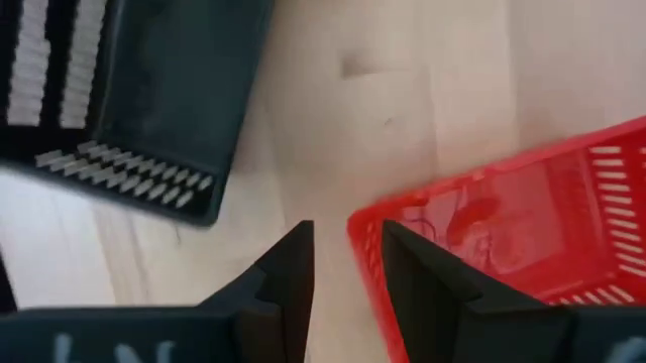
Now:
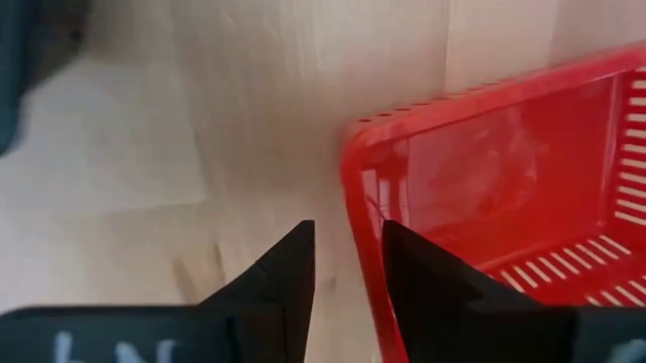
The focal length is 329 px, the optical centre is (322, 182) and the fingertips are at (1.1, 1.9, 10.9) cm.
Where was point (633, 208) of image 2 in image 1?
[631, 261]
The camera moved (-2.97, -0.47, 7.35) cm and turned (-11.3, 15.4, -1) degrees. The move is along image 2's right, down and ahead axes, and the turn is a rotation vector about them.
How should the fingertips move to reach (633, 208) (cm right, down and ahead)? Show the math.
Match in image 1: (631, 261)
Lens distortion: small
Without the rotation = (631, 261) rotated by (11.3, -15.4, 1) degrees = (490, 190)
Disparity in x = 490 − 633 = -143 px
Pixels from centre = 490 − 322 = 168 px
Depth = (focal length × move right − pixels from centre × move ahead) / disparity = (329 × (-2.97) − 168 × 7.35) / (-143) = (-977.13 − 1234.8) / (-143) = -2211.93 / (-143) = 15.5 cm
Right of the camera ≈ 14.9 cm
Down from the camera ≈ 1.2 cm
Offset = (right, down, depth) − fingertips = (14.9, 1.2, 15.5) − (1.1, 1.9, 10.9) = (13.8, -0.7, 4.6) cm
Is that point where the fingertips would close? no
